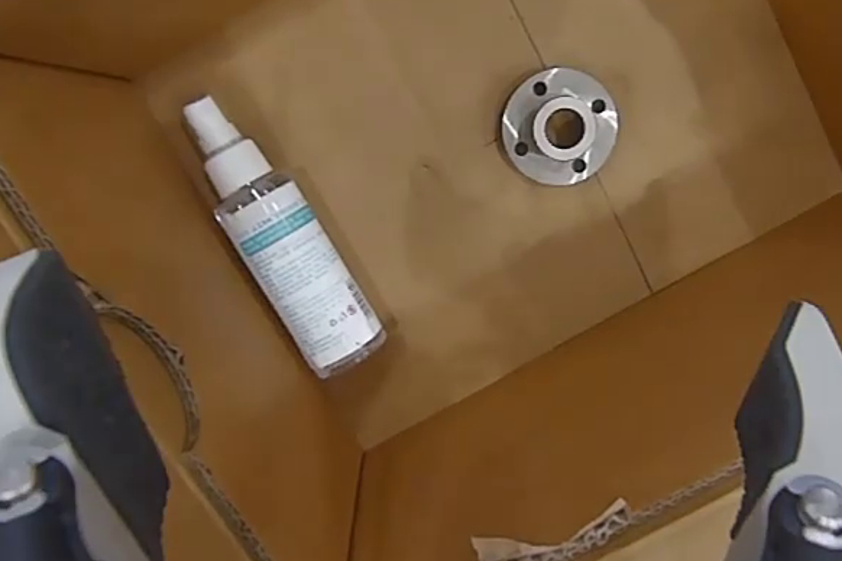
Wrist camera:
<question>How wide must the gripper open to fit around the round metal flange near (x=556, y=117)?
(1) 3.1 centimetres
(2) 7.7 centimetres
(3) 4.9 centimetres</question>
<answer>(3)</answer>
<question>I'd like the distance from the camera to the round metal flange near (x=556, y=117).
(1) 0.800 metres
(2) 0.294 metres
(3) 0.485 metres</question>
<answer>(2)</answer>
